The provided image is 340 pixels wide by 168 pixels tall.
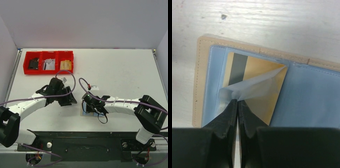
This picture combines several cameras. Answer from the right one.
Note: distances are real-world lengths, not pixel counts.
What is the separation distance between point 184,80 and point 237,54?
0.220ft

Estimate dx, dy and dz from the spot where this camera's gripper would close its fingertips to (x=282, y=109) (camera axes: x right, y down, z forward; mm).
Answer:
(43, 7, 2)

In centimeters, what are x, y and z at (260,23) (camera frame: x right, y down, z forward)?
(0.4, -5.3, 13.3)

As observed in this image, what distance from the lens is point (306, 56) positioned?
0.137 meters

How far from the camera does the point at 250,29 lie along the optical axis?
0.135m

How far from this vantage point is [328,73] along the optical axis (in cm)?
13.7

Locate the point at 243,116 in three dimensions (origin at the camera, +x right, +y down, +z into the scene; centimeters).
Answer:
(-0.8, 2.1, 9.7)

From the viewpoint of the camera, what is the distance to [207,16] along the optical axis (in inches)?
5.34

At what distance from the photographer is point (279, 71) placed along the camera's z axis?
139 millimetres

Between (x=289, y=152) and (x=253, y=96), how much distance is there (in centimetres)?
11.5

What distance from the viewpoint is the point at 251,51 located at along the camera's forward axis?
0.462 ft

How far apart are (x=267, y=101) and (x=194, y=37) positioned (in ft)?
0.314

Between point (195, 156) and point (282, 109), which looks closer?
point (195, 156)

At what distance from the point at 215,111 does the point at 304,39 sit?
0.112 m

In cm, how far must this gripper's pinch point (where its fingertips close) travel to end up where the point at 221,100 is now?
1.9

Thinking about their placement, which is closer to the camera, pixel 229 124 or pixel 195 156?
pixel 195 156

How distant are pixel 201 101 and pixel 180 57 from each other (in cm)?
5.2

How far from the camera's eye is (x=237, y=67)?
0.471ft

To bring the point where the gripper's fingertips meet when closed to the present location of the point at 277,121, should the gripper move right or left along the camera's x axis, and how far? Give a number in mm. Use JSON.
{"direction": "right", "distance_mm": 40}

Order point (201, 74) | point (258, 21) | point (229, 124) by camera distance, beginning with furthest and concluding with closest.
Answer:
point (201, 74), point (258, 21), point (229, 124)

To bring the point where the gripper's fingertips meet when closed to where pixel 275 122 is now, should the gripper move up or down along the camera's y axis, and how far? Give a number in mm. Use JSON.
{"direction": "down", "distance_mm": 20}

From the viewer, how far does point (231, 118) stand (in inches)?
3.65

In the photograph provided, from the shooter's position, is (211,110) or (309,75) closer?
(309,75)

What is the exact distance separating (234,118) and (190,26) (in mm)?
103

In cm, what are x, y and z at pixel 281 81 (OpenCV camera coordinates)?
(2.3, -0.2, 14.3)

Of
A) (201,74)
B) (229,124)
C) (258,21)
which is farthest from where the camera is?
(201,74)

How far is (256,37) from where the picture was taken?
0.137 meters
